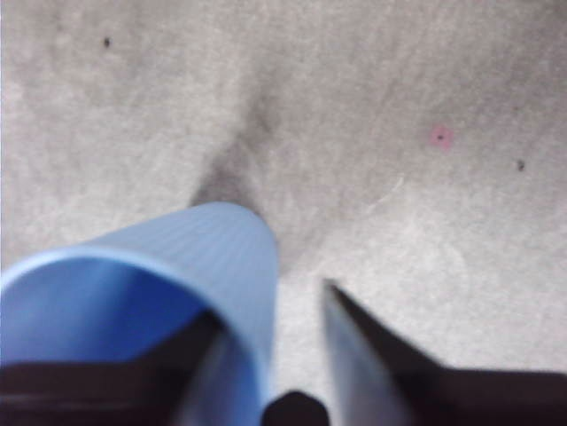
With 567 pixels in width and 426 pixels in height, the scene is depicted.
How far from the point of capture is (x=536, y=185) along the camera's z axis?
180 millimetres

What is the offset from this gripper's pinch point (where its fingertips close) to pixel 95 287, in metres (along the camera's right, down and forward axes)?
(-0.072, 0.002, 0.015)

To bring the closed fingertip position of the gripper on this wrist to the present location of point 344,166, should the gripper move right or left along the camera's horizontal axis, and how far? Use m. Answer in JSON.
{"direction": "right", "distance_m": 0.025}

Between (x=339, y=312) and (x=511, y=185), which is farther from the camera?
(x=511, y=185)

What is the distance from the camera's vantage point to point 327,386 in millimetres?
220

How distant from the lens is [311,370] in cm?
21.9

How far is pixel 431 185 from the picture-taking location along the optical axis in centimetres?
18.6

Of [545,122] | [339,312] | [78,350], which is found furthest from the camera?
[545,122]

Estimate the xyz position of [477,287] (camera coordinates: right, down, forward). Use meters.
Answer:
(0.091, 0.037, 0.196)

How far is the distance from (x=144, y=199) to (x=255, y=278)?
0.341 feet

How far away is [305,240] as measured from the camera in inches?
7.89

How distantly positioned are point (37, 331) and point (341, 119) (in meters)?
0.141

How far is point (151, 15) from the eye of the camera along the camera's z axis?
18.2 centimetres

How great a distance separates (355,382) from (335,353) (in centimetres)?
1.7

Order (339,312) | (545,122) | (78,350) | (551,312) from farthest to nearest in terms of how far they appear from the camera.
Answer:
(551,312)
(545,122)
(78,350)
(339,312)

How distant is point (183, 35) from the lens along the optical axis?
0.183 meters

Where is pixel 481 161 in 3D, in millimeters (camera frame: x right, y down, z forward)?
(86, -23, 181)

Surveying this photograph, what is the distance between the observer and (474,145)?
179 millimetres

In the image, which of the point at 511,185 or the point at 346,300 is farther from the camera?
the point at 511,185

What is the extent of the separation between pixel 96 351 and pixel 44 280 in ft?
0.102

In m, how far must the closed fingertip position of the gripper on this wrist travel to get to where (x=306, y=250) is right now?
0.069

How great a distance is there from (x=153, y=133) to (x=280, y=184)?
6.7cm

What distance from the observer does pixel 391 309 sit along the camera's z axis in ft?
0.669

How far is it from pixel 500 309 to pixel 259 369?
14.6cm

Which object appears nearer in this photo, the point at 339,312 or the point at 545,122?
the point at 339,312

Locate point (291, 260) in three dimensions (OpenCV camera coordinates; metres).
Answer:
(0.001, 0.025, 0.204)

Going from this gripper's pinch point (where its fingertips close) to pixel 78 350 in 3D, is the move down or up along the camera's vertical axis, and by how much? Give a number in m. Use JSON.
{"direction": "down", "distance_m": 0.019}
